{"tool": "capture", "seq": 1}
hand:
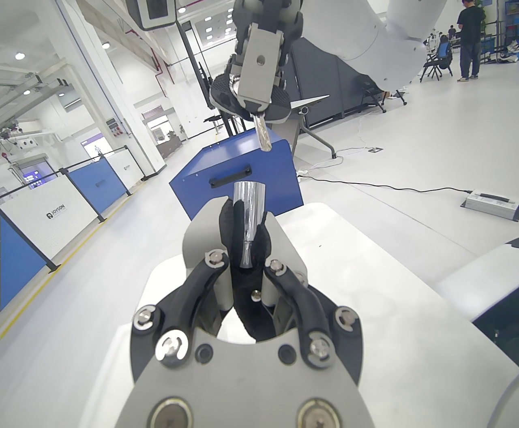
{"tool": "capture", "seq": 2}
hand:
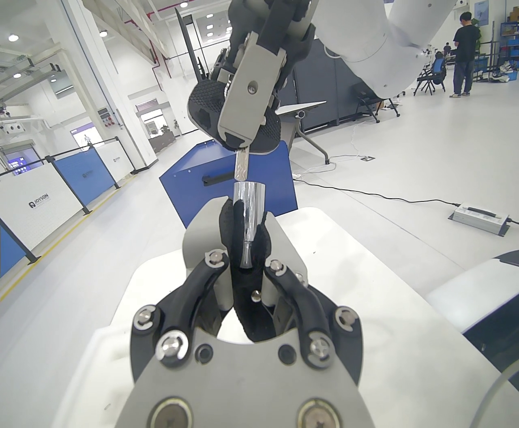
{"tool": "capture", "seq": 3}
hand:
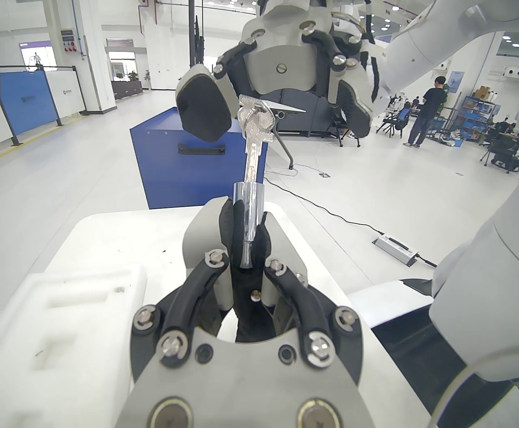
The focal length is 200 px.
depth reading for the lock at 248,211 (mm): 111
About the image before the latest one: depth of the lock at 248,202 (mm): 116
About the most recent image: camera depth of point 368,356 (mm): 290
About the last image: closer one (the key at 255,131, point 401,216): key at 255,131
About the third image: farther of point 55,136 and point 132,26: point 132,26
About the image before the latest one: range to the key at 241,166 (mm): 117
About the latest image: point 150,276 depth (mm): 392
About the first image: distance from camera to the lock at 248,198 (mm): 117
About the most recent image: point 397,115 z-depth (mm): 5172
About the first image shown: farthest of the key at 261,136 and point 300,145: point 300,145
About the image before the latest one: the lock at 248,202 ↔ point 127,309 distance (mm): 501
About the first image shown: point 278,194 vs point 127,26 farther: point 127,26
